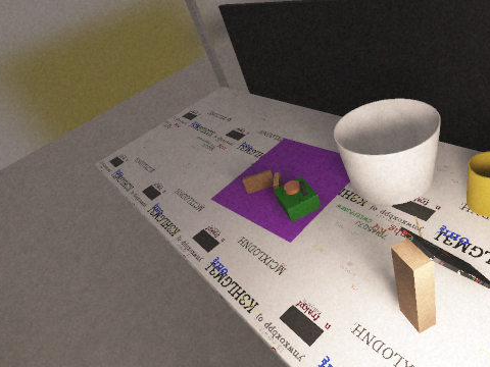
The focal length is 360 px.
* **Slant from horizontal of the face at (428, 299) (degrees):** 90
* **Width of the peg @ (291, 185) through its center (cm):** 4
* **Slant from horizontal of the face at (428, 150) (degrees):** 84
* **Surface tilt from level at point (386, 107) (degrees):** 85
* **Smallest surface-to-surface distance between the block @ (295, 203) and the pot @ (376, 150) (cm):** 9
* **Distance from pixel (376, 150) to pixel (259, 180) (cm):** 32
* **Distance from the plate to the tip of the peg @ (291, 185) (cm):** 1
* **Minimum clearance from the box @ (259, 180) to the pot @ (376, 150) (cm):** 20
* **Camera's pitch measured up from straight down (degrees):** 55
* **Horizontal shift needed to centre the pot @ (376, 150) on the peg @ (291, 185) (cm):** 24
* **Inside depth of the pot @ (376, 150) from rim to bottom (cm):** 15
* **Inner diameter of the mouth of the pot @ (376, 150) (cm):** 22
